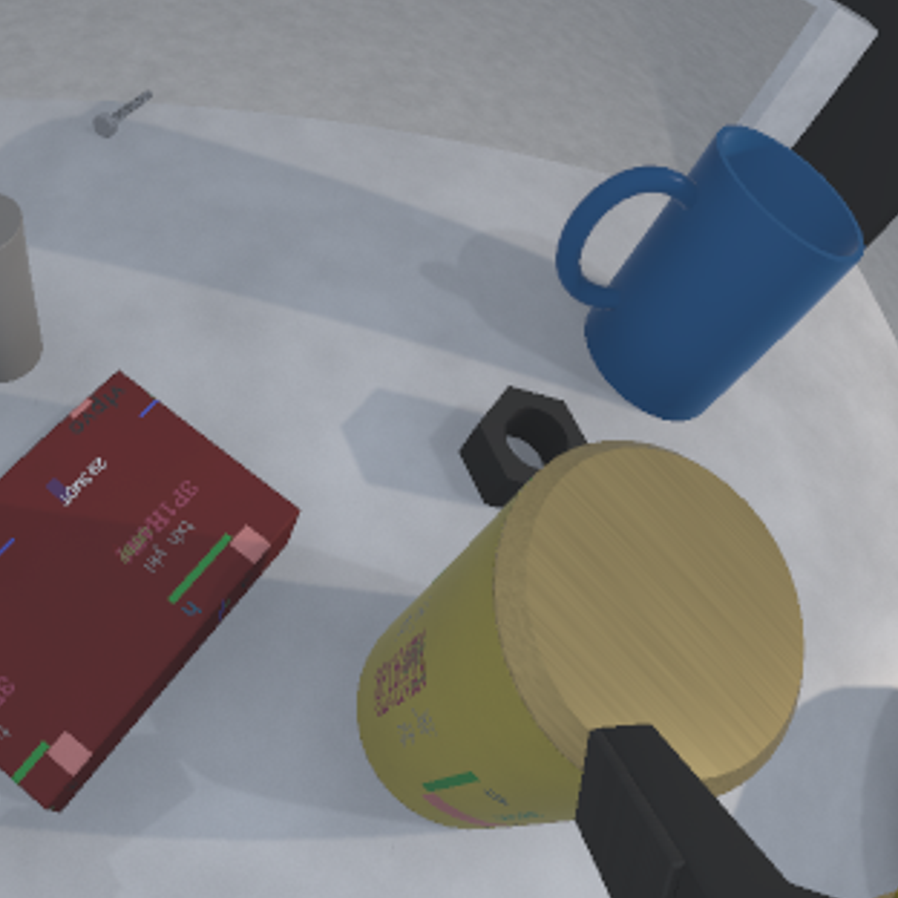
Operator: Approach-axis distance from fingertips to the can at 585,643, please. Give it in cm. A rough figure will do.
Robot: roughly 2 cm
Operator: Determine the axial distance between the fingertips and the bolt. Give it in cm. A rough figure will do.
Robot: roughly 22 cm
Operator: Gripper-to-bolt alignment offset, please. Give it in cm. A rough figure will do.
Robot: 10 cm left; 17 cm up
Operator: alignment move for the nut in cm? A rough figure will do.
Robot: 8 cm right; 4 cm up
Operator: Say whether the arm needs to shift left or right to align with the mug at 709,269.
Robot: right
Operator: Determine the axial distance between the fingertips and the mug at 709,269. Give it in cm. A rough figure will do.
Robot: roughly 15 cm
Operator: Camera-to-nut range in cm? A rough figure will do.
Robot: roughly 27 cm
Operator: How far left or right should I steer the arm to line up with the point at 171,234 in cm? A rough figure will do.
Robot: 6 cm left
